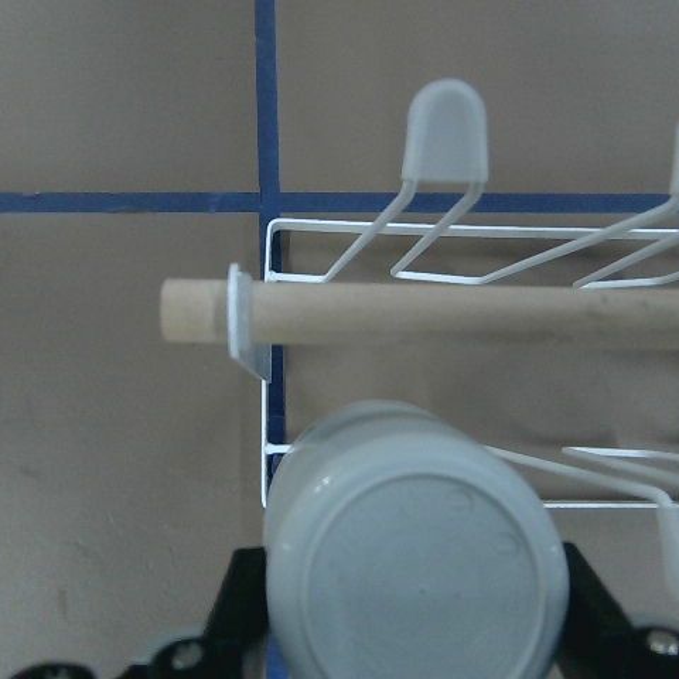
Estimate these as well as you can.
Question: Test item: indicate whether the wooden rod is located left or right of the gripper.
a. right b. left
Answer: b

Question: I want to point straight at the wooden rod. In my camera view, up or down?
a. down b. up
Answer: b

